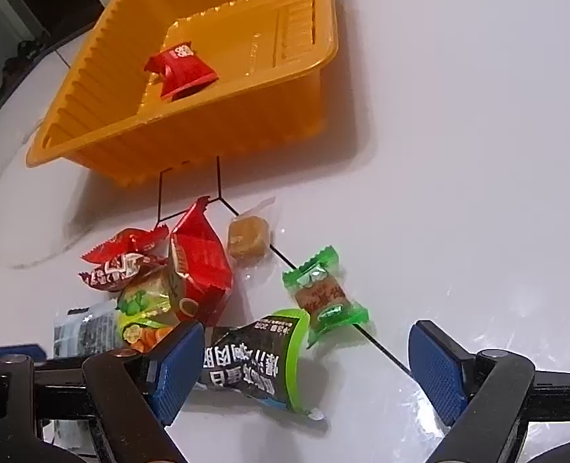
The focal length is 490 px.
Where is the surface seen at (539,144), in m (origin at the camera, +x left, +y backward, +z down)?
(-0.136, -0.240, -0.046)

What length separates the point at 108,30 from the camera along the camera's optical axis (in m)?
0.390

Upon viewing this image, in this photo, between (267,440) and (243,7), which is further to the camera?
(243,7)

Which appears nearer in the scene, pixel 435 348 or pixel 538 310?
pixel 435 348

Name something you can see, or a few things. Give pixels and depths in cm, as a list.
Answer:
- green candy (324, 296): 22.1 cm
- caramel (249, 240): 25.9 cm

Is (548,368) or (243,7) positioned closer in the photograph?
(548,368)

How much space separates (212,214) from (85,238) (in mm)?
106

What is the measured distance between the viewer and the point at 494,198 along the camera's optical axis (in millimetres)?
234

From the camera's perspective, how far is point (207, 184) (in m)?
0.319

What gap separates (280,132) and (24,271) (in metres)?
0.222

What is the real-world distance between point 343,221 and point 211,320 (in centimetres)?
8.6

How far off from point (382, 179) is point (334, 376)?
4.35 inches

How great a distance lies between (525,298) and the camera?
0.200m

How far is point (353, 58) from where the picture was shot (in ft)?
1.105

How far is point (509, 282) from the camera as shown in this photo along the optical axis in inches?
8.17

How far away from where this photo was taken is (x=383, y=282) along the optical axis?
0.766 ft

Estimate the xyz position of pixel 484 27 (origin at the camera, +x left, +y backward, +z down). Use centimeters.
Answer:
(-13.8, -30.7, -14.1)

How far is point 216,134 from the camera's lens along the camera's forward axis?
0.987 ft
